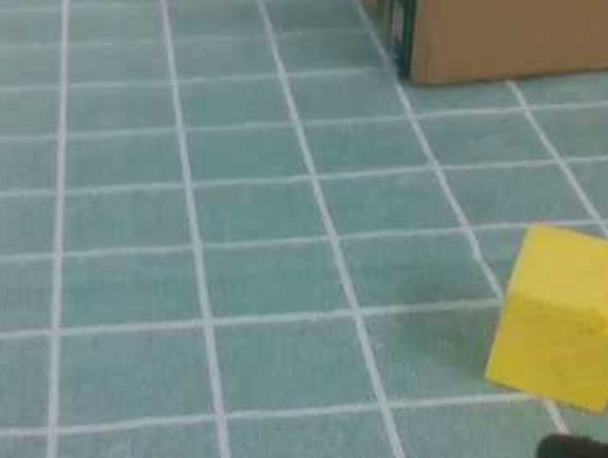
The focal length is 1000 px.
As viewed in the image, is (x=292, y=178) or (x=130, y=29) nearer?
(x=292, y=178)

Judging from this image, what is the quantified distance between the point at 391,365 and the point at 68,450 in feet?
0.33

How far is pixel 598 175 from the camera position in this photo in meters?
0.40

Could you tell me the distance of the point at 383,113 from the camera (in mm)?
429

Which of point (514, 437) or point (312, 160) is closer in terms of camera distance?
point (514, 437)

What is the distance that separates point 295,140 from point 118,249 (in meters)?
0.10

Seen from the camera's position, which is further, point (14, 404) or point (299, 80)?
point (299, 80)

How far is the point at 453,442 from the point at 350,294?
0.07m

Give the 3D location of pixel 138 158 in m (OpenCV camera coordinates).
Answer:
(-0.066, -0.028, 0.397)

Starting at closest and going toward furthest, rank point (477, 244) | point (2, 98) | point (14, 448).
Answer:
1. point (14, 448)
2. point (477, 244)
3. point (2, 98)

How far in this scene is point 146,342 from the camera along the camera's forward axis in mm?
312

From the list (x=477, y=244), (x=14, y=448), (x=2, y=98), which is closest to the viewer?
(x=14, y=448)

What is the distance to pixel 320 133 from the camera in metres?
0.41

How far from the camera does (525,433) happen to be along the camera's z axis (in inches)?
11.38

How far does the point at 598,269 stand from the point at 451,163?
0.384 feet

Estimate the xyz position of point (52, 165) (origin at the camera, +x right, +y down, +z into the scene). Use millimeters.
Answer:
(-99, -25, 391)

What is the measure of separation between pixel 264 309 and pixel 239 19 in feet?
0.70

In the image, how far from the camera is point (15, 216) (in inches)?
14.30

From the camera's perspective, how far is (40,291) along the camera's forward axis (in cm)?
33.1

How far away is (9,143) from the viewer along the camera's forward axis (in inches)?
15.81

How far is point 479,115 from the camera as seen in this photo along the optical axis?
429mm

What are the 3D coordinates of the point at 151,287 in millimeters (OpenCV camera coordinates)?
(-51, 20, 333)

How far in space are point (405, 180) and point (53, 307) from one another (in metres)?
0.14
